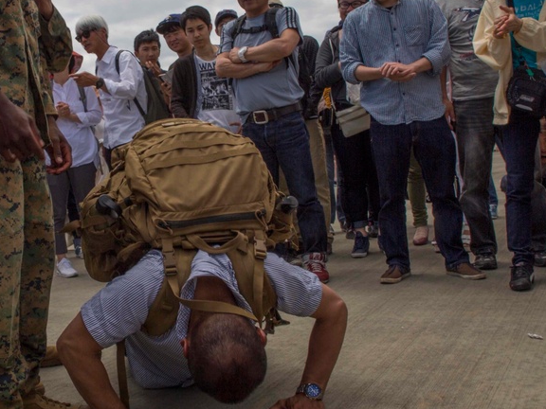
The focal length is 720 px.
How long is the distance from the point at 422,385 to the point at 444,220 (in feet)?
6.79

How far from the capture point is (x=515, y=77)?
4284 mm

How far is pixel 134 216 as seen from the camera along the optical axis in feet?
8.36

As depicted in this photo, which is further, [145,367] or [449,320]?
[449,320]

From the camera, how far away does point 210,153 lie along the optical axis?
2.61 metres

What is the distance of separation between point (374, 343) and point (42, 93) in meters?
1.84

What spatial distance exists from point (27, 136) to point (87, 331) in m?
0.69

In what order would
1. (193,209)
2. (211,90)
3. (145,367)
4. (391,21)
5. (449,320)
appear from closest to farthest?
(193,209) → (145,367) → (449,320) → (391,21) → (211,90)

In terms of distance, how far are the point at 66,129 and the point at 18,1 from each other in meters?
4.04

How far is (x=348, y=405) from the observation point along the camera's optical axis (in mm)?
2655

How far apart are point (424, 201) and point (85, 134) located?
3.01m

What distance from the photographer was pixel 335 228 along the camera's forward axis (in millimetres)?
7977

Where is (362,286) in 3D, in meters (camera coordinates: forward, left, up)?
(4.58, -0.55, -0.51)

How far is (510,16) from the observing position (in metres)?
4.08

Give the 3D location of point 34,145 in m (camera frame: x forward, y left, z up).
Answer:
(2.16, 0.72, 0.18)

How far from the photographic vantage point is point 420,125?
463 cm

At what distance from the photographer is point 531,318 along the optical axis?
360 cm

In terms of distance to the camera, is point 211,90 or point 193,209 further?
point 211,90

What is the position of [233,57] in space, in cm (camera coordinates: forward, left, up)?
(495, 27, 102)

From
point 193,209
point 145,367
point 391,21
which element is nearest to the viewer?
point 193,209

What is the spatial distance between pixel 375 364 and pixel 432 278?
1680mm

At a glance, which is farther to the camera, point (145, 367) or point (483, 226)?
point (483, 226)

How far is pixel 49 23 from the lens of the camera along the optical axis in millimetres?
2862
